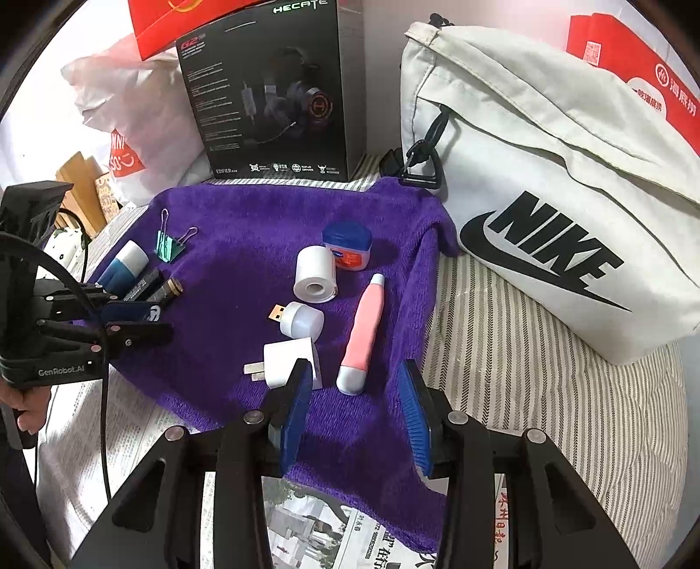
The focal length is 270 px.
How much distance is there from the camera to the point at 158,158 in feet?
0.843

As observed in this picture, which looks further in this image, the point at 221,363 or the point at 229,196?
the point at 229,196

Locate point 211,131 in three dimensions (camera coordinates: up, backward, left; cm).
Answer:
(22.0, -26.8, 19.1)

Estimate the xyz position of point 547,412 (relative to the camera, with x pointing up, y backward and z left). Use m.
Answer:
(-0.079, -0.139, -0.132)

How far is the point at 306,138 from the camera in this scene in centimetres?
26.3

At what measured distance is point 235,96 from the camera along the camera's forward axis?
22.4 cm

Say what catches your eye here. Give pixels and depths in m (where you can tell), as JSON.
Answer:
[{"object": "black headset box", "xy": [271, 92], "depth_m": 0.218}, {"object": "pink tube", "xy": [363, 337], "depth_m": 0.163}, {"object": "white Nike bag", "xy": [547, 197], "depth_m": 0.126}, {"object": "white roll", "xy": [315, 274], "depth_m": 0.175}, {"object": "white plug", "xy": [289, 357]}, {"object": "plastic bag", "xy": [131, 110]}]

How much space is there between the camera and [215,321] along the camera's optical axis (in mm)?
189

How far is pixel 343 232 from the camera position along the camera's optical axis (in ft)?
0.624

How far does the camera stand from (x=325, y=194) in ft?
0.742

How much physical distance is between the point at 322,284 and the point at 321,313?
2.1cm

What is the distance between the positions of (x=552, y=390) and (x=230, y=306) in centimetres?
25.3

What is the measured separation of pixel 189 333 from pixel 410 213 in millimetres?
202

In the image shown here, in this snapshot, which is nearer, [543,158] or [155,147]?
[543,158]

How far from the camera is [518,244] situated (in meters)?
0.159

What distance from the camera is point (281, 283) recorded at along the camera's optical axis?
0.678 feet

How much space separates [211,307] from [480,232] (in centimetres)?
21.8

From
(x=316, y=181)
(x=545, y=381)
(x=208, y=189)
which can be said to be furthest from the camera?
(x=316, y=181)
